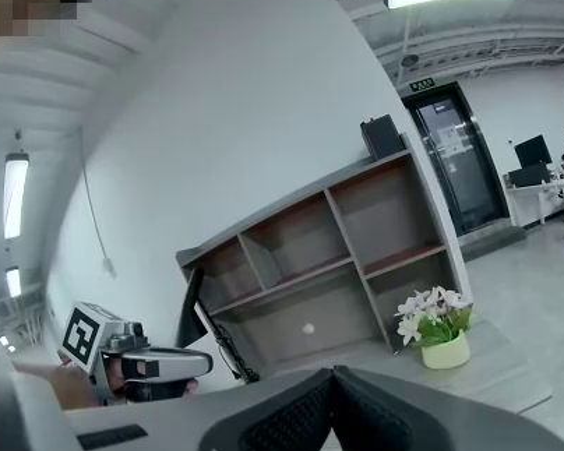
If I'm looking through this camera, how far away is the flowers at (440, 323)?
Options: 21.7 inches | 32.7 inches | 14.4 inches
14.4 inches
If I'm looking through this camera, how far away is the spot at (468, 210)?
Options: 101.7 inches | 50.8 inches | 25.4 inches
101.7 inches
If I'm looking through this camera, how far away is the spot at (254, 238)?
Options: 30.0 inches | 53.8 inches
30.0 inches
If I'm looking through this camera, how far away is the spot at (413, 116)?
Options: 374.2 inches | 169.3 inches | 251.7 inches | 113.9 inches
113.9 inches
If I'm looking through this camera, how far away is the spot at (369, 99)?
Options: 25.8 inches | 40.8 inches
25.8 inches
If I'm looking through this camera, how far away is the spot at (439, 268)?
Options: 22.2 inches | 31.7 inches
22.2 inches
